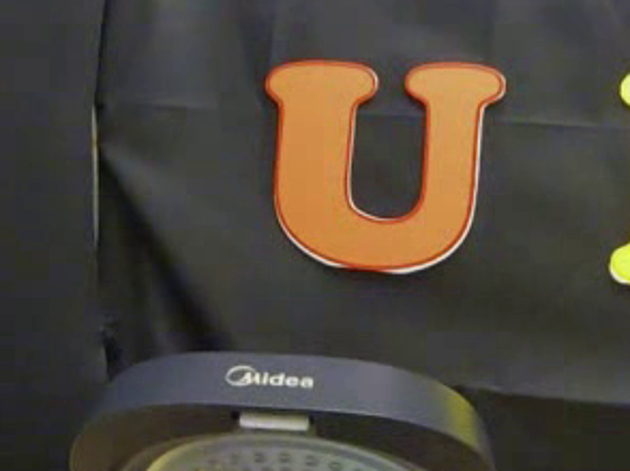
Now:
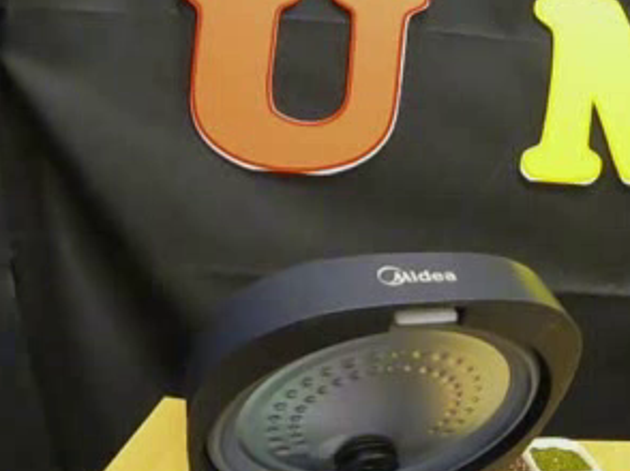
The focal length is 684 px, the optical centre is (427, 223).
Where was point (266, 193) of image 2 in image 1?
[348, 291]
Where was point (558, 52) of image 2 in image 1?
out of view
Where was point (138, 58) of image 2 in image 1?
[224, 154]
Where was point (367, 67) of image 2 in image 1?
[442, 161]
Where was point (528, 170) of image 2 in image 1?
[619, 271]
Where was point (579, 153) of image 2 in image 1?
out of view
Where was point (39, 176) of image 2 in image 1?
[137, 261]
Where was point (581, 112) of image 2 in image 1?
out of view
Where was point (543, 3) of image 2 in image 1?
out of view
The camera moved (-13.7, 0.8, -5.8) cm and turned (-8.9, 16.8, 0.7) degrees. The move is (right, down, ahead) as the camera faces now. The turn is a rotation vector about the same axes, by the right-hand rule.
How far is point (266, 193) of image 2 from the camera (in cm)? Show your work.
Match in image 1: (348, 291)
Lens distortion: too large to triangulate
Estimated depth: about 84.3 cm
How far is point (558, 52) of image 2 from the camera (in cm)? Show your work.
Match in image 1: out of view, so can't triangulate
Estimated depth: about 84.0 cm
